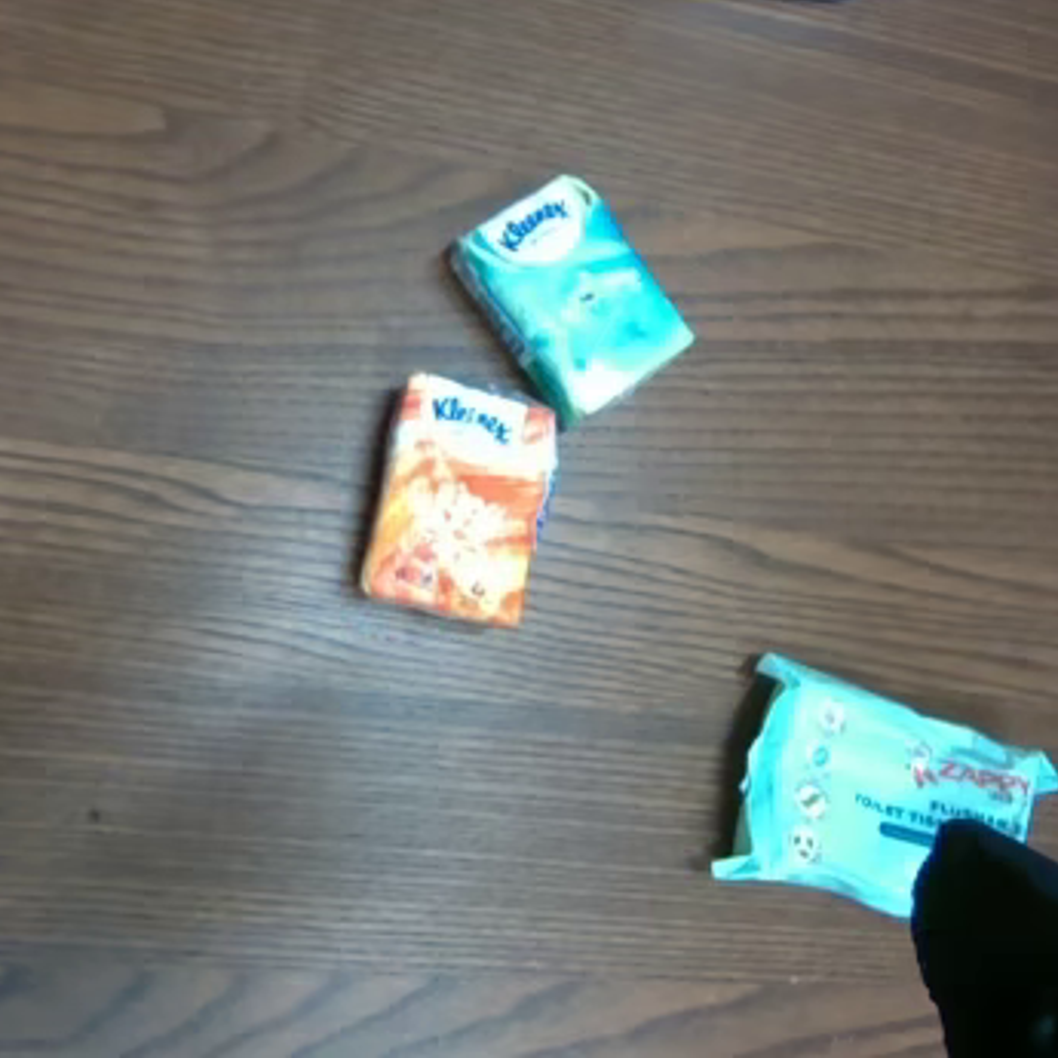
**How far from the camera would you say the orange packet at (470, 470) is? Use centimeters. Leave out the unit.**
31.8

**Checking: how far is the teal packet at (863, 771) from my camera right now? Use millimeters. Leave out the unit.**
344

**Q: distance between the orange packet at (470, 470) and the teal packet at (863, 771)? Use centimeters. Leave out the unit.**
17.3

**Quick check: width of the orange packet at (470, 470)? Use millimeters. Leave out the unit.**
52

